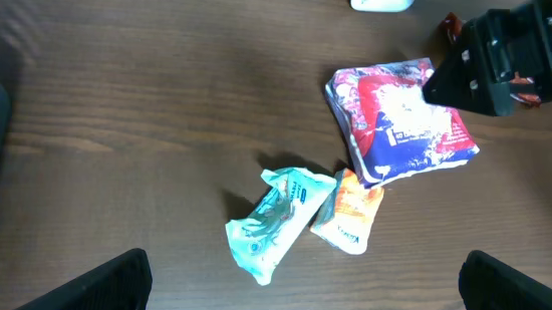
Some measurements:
**Quick sanity check: is the snack packet @ (x=262, y=234) closer than 50 centimeters to the end effector tips?
A: No
B: Yes**
B

**In this picture, the purple packet @ (x=406, y=135) is left of the gripper or right?
A: left
B: right**
B

**please estimate depth for the purple packet @ (x=406, y=135)
A: 8 centimeters
B: 32 centimeters
C: 16 centimeters
D: 4 centimeters**
B

